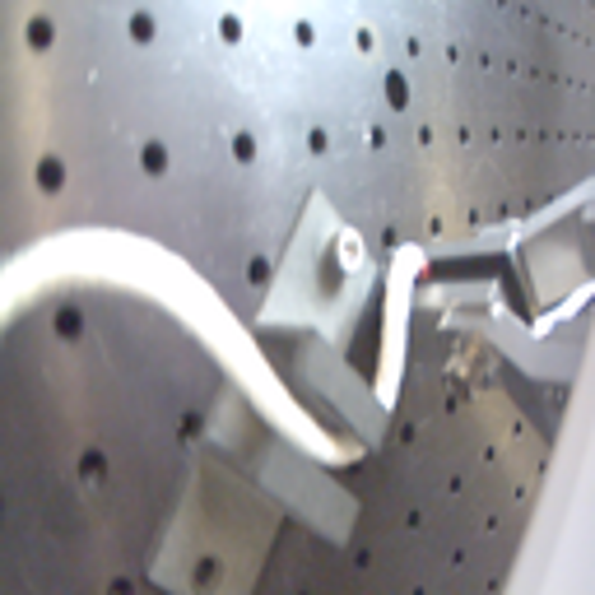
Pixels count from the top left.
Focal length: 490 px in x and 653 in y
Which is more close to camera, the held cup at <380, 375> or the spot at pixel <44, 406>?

not in frame

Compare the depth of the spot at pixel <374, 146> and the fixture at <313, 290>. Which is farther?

spot at pixel <374, 146>

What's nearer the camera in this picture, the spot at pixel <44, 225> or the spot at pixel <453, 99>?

spot at pixel <44, 225>

